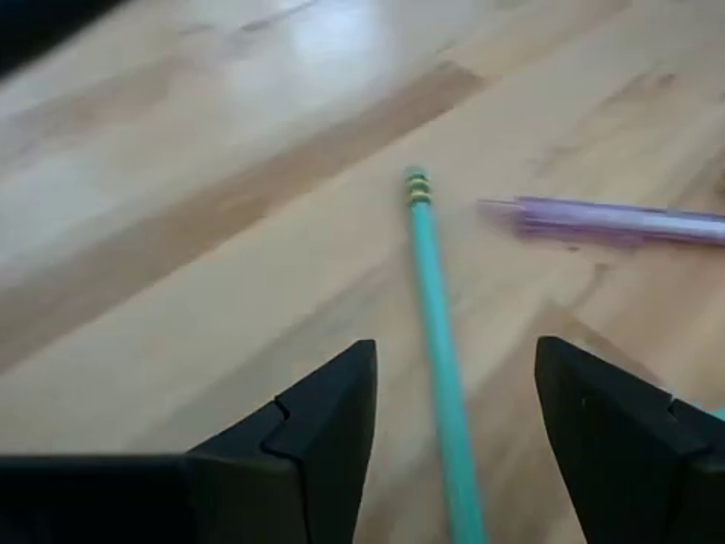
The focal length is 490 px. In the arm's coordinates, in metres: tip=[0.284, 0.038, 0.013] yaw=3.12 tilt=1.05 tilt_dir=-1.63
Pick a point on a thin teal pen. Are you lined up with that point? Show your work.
Thin teal pen: pixel (435, 340)
Spot straight below the gripper: (449, 411)
Gap right in the picture: about -0.002 m
Gap up in the picture: about 0.022 m
Picture right, in the arm's axes = (cos(yaw), sin(yaw)) = (cos(3.12), sin(3.12)) = (-1.000, 0.022)
Picture up, in the arm's axes = (-sin(yaw), cos(yaw)) = (-0.022, -1.000)
Move = gap right * picture right + gap up * picture up = -0.002 * (-1.000, 0.022) + 0.022 * (-0.022, -1.000) = (0.002, -0.022) m
New position = tip + move = (0.284, 0.038) + (0.002, -0.022) = (0.286, 0.016) m
Length of the move = sqrt(0.002^2 + (-0.022)^2) = 0.022 m
Lined up (within 0.02 m)? 0.022 >= 0.02, so no
